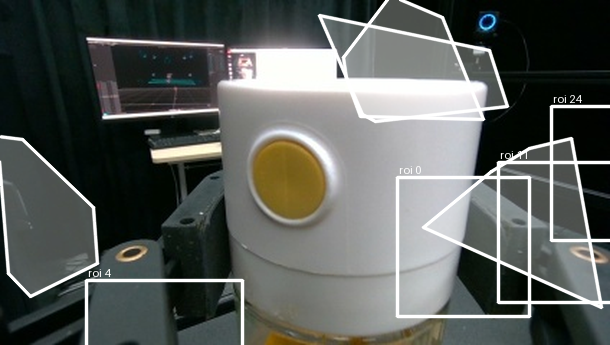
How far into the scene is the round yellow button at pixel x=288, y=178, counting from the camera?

approx. 59 mm

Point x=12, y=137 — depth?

approx. 1168 mm

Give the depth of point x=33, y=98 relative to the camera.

approx. 1382 mm

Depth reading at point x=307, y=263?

approx. 63 mm

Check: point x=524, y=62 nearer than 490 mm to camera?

nope

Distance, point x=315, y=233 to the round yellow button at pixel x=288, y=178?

approx. 12 mm

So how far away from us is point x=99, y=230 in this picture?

approx. 1626 mm

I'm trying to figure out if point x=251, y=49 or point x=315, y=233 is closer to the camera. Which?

point x=315, y=233

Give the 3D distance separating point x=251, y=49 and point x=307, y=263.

approx. 1744 mm

